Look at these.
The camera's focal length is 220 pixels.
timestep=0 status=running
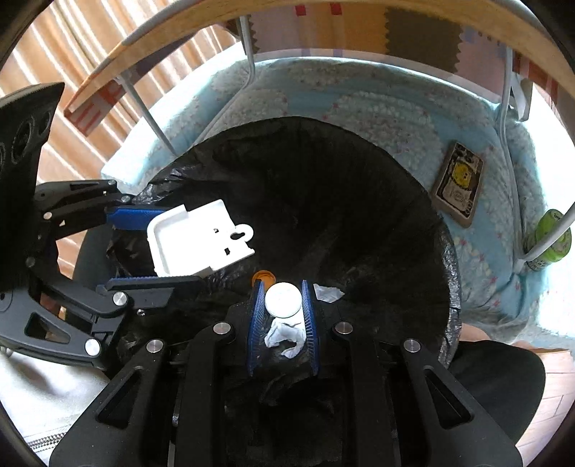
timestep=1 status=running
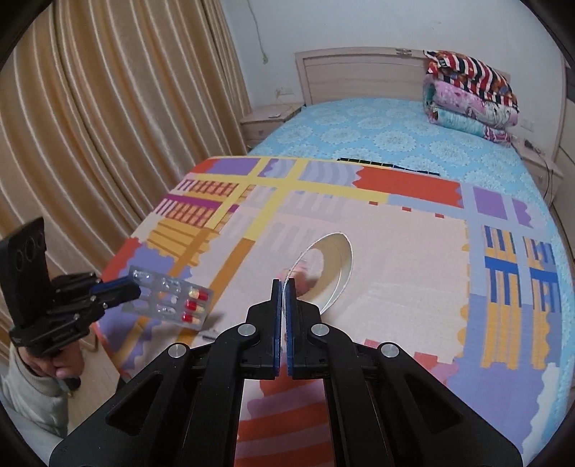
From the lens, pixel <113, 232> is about 108.8 cm away.
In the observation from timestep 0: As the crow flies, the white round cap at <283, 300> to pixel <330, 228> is 9.3 cm.
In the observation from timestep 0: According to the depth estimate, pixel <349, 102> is 35.0 cm from the camera.
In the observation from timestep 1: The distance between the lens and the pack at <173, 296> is 20.1 cm.
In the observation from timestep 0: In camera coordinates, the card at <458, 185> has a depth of 25.1 cm.
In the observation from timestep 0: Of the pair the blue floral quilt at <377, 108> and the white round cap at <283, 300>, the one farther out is the blue floral quilt.
